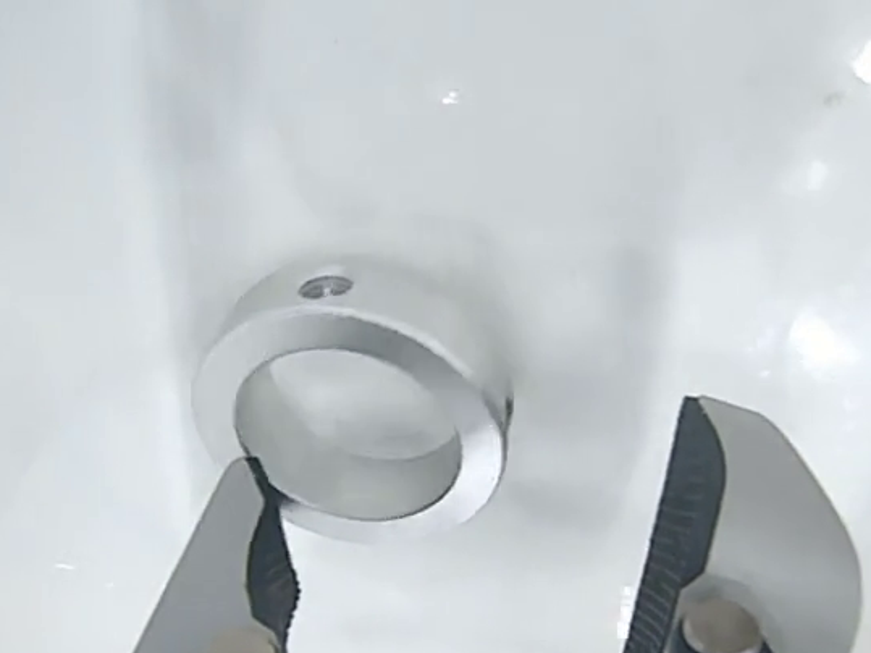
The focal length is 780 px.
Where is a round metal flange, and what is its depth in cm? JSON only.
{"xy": [351, 309], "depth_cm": 11.7}
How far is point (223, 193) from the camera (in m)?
0.115
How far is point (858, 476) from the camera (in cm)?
14.5
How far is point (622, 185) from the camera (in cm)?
11.0
